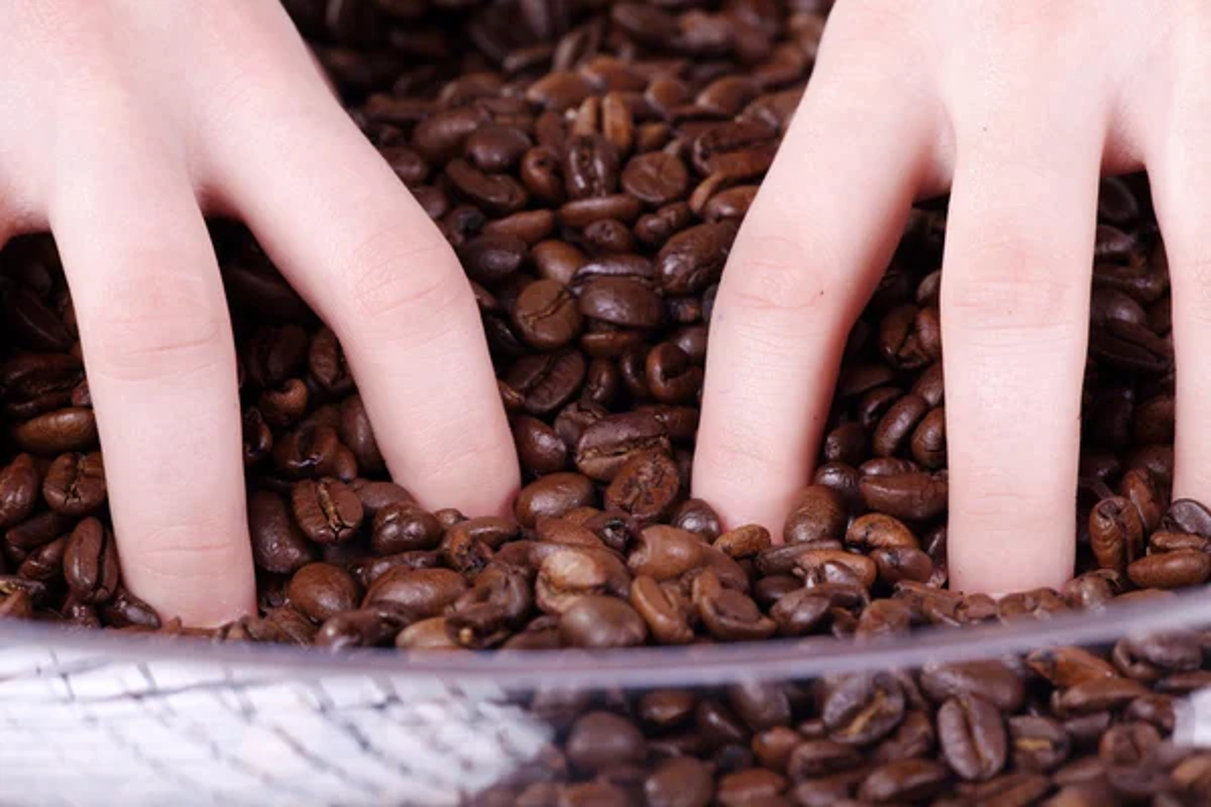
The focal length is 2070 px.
Give me the depth of the dark brown bean at x=91, y=561.
Options: 25.4 centimetres | 18.0 centimetres
-> 25.4 centimetres
For the spot at pixel x=832, y=273 and the coffee bean at x=975, y=682, whose distance to the camera is larger?
Options: the spot at pixel x=832, y=273 | the coffee bean at x=975, y=682
-> the spot at pixel x=832, y=273
Looking at this photo, what's the depth of the roasted coffee bean at x=416, y=592?
Options: 111.7 centimetres | 51.5 centimetres | 242.4 centimetres | 23.7 centimetres
-> 23.7 centimetres
The spot at pixel x=832, y=273 is how far from the spot at pixel x=711, y=164?
Options: 19.9 centimetres | 39.7 centimetres | 5.0 centimetres | 10.0 centimetres
-> 5.0 centimetres
The spot at pixel x=711, y=164 — depth?
Options: 67.1 centimetres | 45.4 centimetres | 30.7 centimetres | 20.8 centimetres
-> 30.7 centimetres
